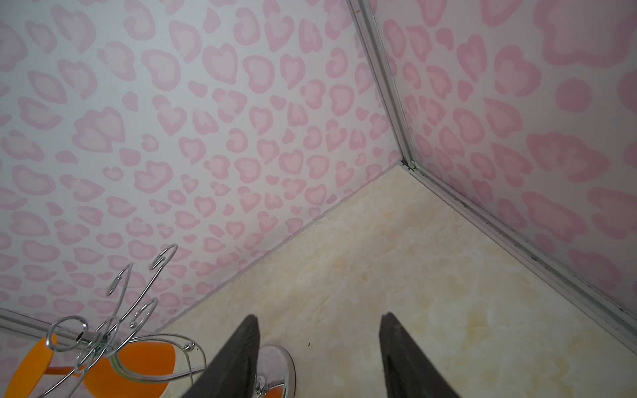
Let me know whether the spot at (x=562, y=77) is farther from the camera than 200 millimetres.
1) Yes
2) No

1)

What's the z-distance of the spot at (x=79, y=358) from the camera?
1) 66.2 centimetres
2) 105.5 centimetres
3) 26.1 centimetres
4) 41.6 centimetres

3)

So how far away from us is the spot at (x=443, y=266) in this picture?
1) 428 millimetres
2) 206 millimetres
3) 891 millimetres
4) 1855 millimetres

1)

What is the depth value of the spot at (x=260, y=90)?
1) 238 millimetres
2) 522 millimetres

2)

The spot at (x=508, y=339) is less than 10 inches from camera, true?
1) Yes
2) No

2)

